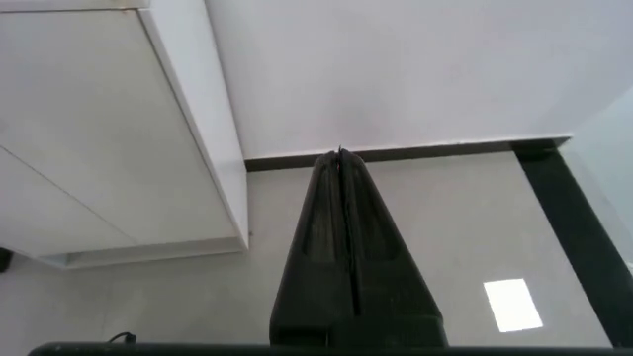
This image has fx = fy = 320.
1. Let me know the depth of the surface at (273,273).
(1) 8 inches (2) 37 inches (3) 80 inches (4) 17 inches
2
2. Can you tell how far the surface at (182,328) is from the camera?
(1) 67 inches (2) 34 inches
2
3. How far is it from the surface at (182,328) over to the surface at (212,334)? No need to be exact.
3 inches
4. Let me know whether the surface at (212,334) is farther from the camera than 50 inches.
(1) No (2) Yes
1
